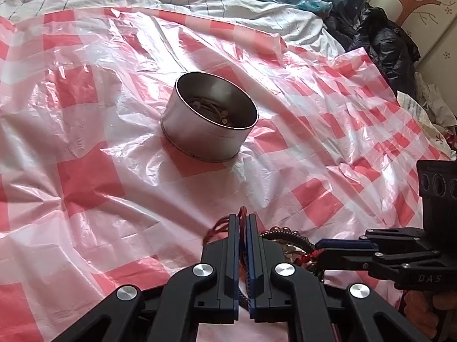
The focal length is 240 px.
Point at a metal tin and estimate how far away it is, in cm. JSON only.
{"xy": [205, 123], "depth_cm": 22.0}
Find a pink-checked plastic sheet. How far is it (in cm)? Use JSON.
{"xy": [60, 194], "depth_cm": 16.4}
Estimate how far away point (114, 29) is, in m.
0.314
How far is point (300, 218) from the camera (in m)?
0.258
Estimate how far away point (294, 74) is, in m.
0.533
